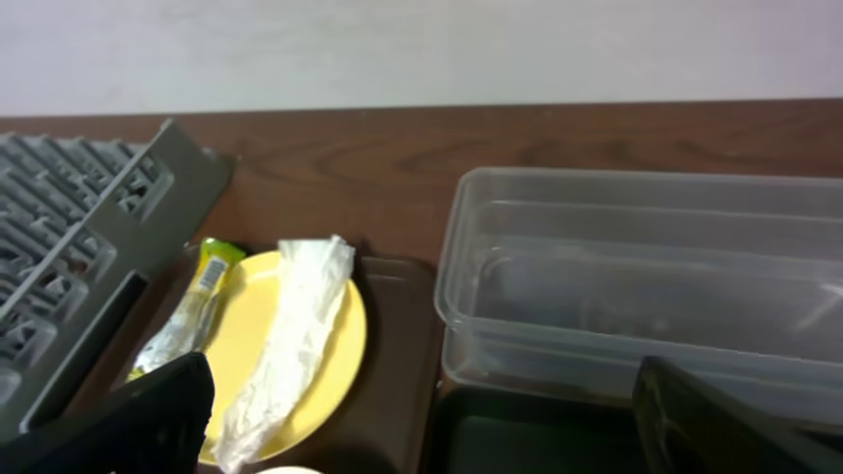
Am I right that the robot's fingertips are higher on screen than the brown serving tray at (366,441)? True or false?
true

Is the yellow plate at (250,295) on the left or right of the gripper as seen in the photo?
left

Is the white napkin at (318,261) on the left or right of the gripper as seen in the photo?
left

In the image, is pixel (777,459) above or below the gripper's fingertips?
below

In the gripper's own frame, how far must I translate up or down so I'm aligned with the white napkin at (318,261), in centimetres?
down 10.4 cm

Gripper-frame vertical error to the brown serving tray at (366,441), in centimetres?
down 20.0 cm

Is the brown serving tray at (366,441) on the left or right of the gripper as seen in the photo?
left

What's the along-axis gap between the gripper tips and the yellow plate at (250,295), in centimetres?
approx. 27.4 cm

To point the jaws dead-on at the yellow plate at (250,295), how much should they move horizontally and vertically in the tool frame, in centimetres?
left 16.1 cm, down 15.1 cm

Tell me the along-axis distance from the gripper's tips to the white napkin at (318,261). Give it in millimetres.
approx. 256 mm

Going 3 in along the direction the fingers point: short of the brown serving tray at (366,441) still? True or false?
true

